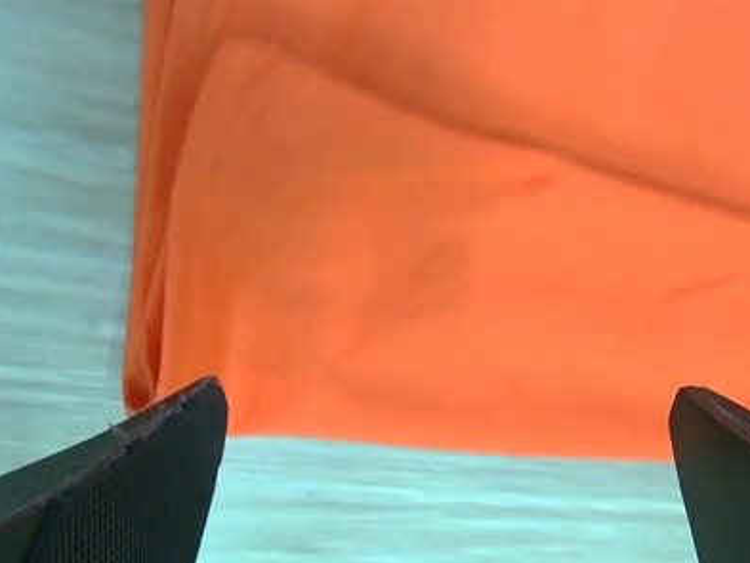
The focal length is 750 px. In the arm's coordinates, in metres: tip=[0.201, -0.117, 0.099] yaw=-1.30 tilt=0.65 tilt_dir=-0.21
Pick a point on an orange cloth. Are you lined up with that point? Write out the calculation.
Orange cloth: at (535, 140)
Spot straight below the gripper: (352, 275)
Error right in the picture: about 0.062 m
Error up in the picture: about 0.040 m
Picture right, in the arm's axes = (cos(yaw), sin(yaw)) = (cos(-1.30), sin(-1.30)) = (0.267, -0.964)
Picture up, in the arm's axes = (-sin(yaw), cos(yaw)) = (0.964, 0.267)
Move = error right * picture right + error up * picture up = 0.062 * (0.267, -0.964) + 0.040 * (0.964, 0.267) = (0.055, -0.049) m
New position = tip + move = (0.201, -0.117) + (0.055, -0.049) = (0.256, -0.166) m
Length of the move = sqrt(0.055^2 + (-0.049)^2) = 0.074 m
Lined up (within 0.02 m)? 0.074 >= 0.02, so no
